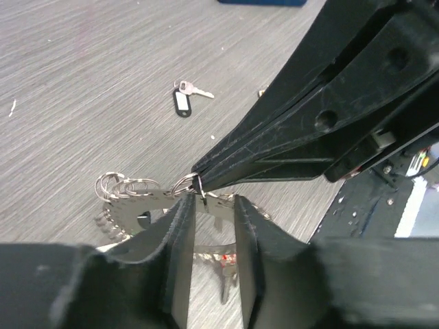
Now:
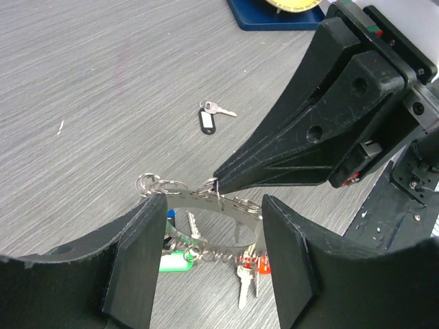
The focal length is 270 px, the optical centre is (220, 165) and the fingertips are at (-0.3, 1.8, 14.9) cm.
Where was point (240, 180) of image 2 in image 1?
[227, 176]
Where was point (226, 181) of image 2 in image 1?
[210, 178]
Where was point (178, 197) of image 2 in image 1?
[149, 198]
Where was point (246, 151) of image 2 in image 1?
[235, 140]
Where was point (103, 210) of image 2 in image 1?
[67, 202]
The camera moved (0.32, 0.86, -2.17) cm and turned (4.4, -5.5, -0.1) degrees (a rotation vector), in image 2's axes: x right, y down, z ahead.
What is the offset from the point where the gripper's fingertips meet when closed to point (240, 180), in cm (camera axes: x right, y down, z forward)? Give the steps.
In image 1: (227, 176)
Lens distortion: small
Corrected for the turn = (227, 176) rotated by (-4.4, 5.5, 0.1) degrees = (253, 197)
Disparity in y = 197 - 180 = 17 px
Pixels from centre = 197 - 165 = 32 px
Depth = (focal length · move down - pixels from centre · move ahead) / disparity = (270 · 0.86 - 32 · (-2.17)) / 17 = (232.2 - (-69.44)) / 17 = 301.64 / 17 = 17.7 cm
Right of the camera = (x - centre x) · depth / focal length = (240 - 220) · 17.7 / 270 = 1.3 cm
Down from the camera = (y - centre y) · depth / focal length = (180 - 165) · 17.7 / 270 = 1.0 cm
From the fingertips = (right, down, depth) - fingertips = (1.3, 1.0, 17.7) - (-0.3, 1.8, 14.9) = (1.6, -0.8, 2.8) cm
Would the fingertips close on that exact spot? no
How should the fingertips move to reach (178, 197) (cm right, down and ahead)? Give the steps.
In image 1: (149, 198)
Lens distortion: too large to triangulate
Estimated depth ≈ 20.5 cm
Right of the camera = (x - centre x) · depth / focal length = (178 - 220) · 20.5 / 270 = -3.2 cm
Down from the camera = (y - centre y) · depth / focal length = (197 - 165) · 20.5 / 270 = 2.4 cm
From the fingertips = (right, down, depth) - fingertips = (-3.2, 2.4, 20.5) - (-0.3, 1.8, 14.9) = (-2.9, 0.6, 5.6) cm
Would the fingertips close on that exact spot? no
